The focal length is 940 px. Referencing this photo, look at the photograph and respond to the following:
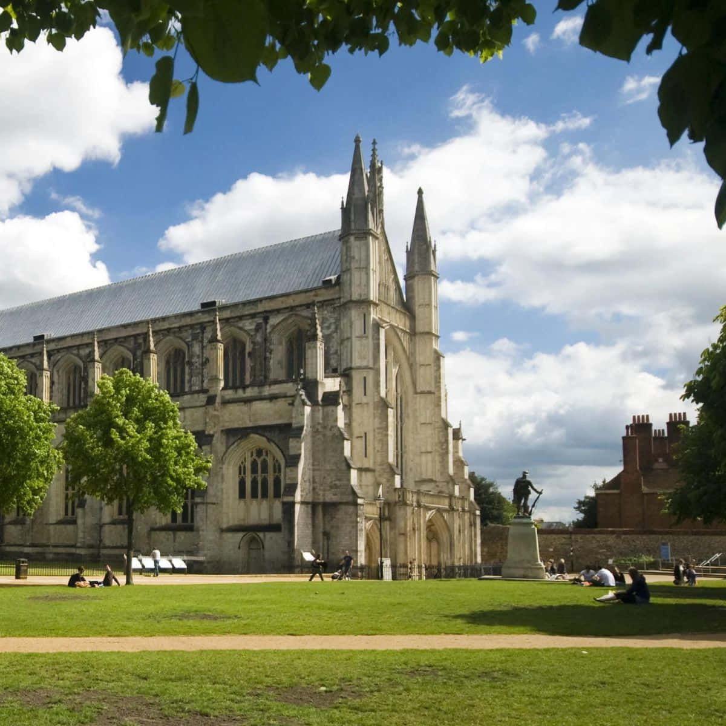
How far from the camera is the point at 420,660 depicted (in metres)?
12.5

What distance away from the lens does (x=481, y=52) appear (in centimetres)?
538

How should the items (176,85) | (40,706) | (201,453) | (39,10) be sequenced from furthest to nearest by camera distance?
(201,453)
(40,706)
(39,10)
(176,85)

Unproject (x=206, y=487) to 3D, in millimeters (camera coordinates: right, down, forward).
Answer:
(-7037, 5600, 41969)

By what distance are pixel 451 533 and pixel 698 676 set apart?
37.3 metres

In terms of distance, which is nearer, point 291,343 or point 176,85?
point 176,85

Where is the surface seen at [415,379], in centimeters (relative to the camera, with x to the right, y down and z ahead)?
(285, 87, 5091)

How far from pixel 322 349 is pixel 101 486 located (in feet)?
43.0

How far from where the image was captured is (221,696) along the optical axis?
984cm

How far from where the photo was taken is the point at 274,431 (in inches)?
1686

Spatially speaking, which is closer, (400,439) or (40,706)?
(40,706)

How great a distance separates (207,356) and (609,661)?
4104 centimetres

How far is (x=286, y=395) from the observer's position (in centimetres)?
4284

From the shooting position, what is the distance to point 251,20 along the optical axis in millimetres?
2484

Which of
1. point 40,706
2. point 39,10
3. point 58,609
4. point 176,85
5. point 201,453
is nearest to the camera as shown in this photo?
point 176,85

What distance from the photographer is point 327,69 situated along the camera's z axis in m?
4.43

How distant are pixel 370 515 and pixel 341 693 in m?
32.7

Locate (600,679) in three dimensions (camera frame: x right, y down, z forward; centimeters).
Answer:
(278, 370, 1096)

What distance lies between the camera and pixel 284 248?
54906mm

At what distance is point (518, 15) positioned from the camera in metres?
4.47

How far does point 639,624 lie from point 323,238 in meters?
38.4

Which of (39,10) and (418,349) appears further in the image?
(418,349)

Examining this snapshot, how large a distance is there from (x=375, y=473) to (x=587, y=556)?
16.7 metres
